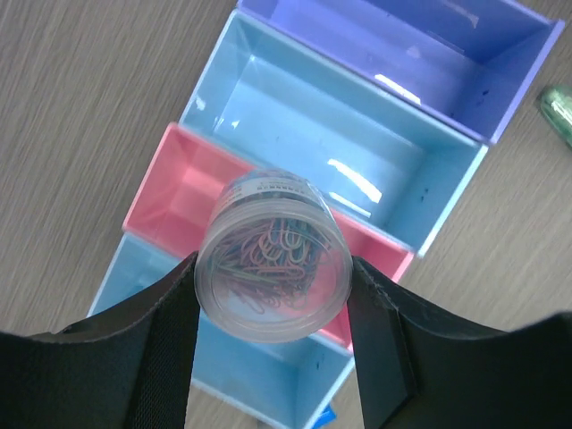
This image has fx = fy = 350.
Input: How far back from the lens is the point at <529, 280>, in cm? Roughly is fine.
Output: 29cm
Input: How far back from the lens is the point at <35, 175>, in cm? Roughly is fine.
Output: 29cm
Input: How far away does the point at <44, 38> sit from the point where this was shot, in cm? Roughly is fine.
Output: 27cm
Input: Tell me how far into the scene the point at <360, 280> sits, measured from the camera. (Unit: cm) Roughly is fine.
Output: 11cm
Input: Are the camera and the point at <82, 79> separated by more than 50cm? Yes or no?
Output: no
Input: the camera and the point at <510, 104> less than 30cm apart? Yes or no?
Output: yes
